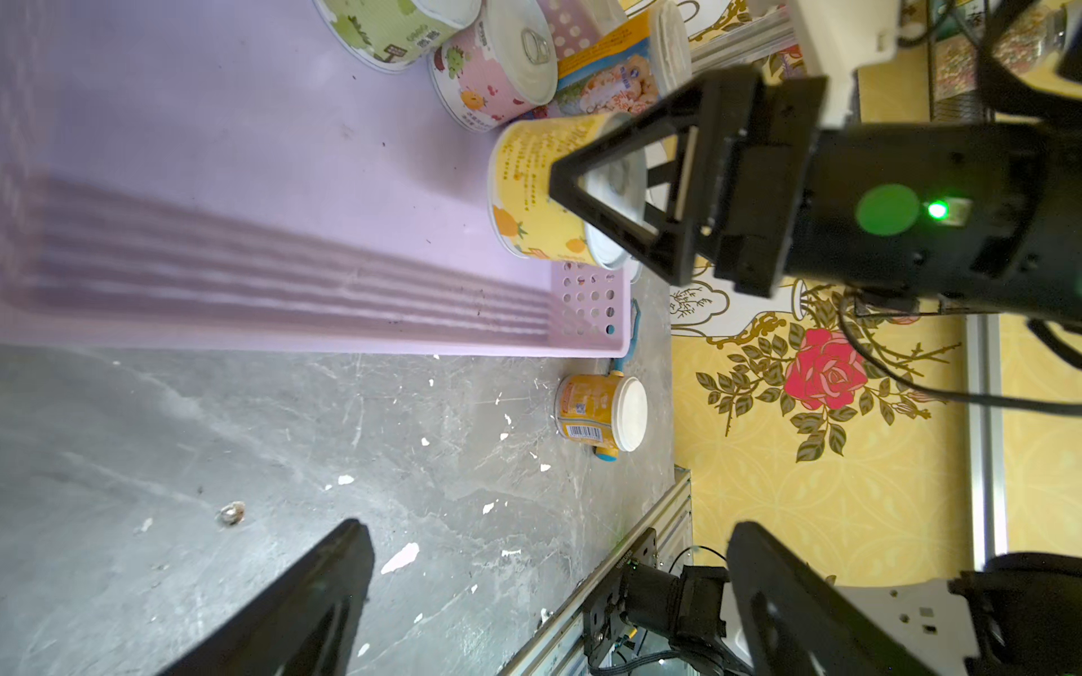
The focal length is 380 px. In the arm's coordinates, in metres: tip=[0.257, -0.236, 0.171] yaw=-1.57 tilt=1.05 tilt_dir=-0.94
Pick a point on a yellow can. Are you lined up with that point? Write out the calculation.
Yellow can: at (527, 186)
Spot straight below the gripper: (279, 449)
Gap right in the image ≈ 0.069 m
Gap up in the image ≈ 0.126 m
Image right, in the arm's axes = (cos(yaw), sin(yaw)) = (cos(-1.57), sin(-1.57)) = (0.001, -1.000)
Image up, in the arm's axes = (-sin(yaw), cos(yaw)) = (1.000, 0.001)
Move = gap right × image right + gap up × image up = 0.069 × (0.001, -1.000) + 0.126 × (1.000, 0.001) = (0.126, -0.069) m
New position = tip + move = (0.257, -0.236) + (0.126, -0.069) = (0.383, -0.305) m
Length of the move = √(0.126² + (-0.069)²) = 0.144 m
Lined up (within 0.02 m)? 0.144 ≥ 0.02, so no
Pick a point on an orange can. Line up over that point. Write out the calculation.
Orange can: at (600, 413)
Spot straight below the gripper: (279, 449)
Gap right in the image ≈ 0.242 m
Gap up in the image ≈ -0.006 m, after correcting for the viewing angle (in raw pixels, the point is above the landing spot)
Image right, in the arm's axes = (cos(yaw), sin(yaw)) = (cos(-1.57), sin(-1.57)) = (0.001, -1.000)
Image up, in the arm's axes = (-sin(yaw), cos(yaw)) = (1.000, 0.001)
Move = gap right × image right + gap up × image up = 0.242 × (0.001, -1.000) + (-0.006) × (1.000, 0.001) = (-0.006, -0.242) m
New position = tip + move = (0.257, -0.236) + (-0.006, -0.242) = (0.251, -0.478) m
Length of the move = √((-0.006)² + (-0.242)²) = 0.242 m
Lined up before the move (within 0.02 m)? 0.242 ≥ 0.02, so no
